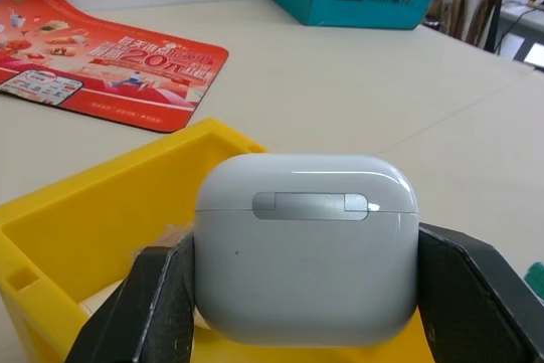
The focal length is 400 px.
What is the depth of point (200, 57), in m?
0.466
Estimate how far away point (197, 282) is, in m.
0.092
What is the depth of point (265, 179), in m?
0.092
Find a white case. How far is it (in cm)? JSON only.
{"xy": [305, 252], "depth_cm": 8.8}
